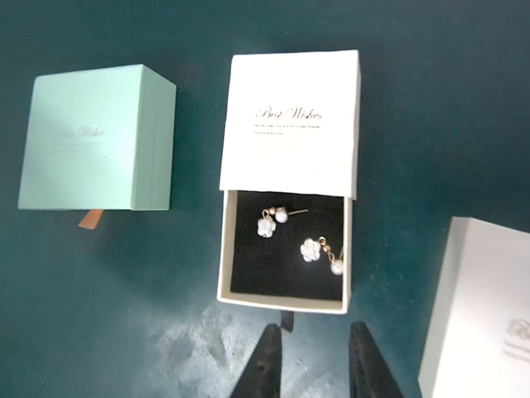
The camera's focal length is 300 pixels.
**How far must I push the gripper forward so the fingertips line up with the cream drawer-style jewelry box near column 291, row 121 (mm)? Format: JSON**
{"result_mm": 112}

